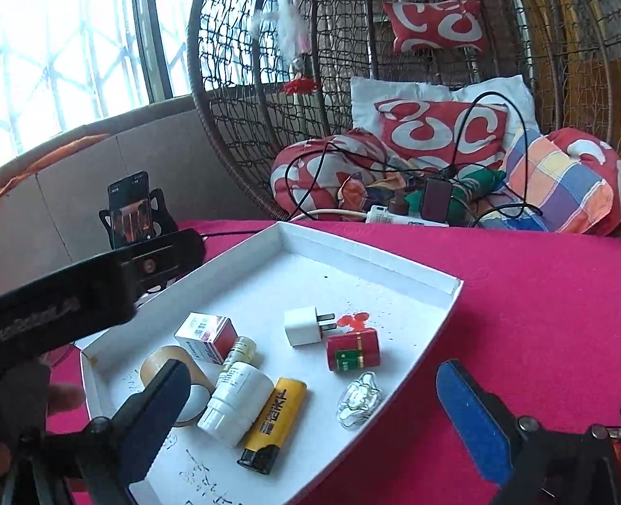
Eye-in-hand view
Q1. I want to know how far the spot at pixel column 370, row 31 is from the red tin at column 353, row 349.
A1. 38.3 inches

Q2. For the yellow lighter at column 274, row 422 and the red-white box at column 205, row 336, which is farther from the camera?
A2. the red-white box

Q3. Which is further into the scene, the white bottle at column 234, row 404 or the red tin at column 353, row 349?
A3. the red tin

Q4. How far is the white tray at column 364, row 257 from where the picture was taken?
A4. 12.2 inches

